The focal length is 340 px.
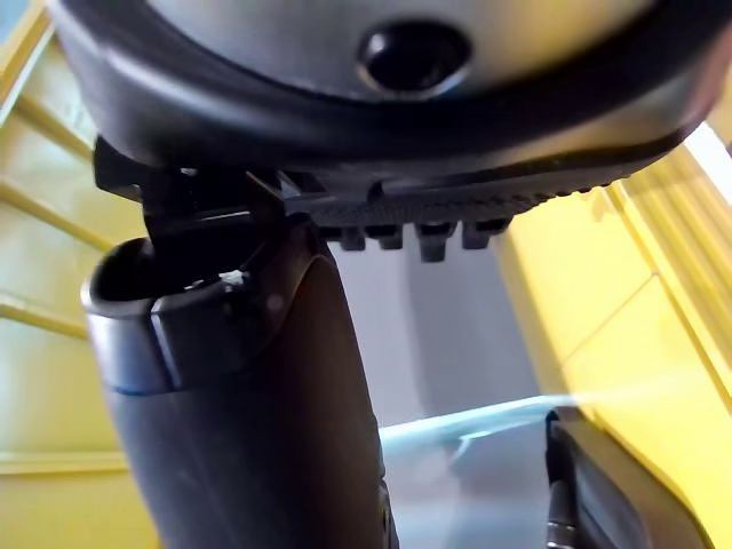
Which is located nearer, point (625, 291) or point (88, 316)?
point (88, 316)

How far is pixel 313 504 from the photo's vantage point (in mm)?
64

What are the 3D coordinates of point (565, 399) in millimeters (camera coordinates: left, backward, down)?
(-85, -153, 53)

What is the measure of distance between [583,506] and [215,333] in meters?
0.133

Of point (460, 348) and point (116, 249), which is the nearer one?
point (116, 249)

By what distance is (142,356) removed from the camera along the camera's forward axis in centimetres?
5.2

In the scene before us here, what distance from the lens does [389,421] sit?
174 millimetres

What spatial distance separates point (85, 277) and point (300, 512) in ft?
0.529

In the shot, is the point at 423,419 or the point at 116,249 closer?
the point at 116,249

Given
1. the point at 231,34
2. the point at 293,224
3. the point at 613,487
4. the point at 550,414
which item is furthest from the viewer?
the point at 550,414

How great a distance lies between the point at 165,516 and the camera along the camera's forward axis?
0.192 feet

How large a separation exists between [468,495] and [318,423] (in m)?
0.129

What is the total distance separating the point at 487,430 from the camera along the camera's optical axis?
0.516ft

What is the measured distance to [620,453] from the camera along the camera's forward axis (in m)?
0.118

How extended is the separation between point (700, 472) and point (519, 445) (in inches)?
2.37

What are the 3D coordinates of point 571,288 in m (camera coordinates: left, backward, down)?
(-0.084, -0.147, 0.004)

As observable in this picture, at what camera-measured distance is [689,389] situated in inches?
4.66

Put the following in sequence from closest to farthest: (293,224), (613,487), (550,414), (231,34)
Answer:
(231,34) → (293,224) → (613,487) → (550,414)

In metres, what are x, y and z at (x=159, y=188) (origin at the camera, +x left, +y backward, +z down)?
(0.039, -0.063, -0.017)

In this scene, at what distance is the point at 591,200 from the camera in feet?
0.466

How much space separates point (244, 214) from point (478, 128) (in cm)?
4.3

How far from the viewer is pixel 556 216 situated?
154mm
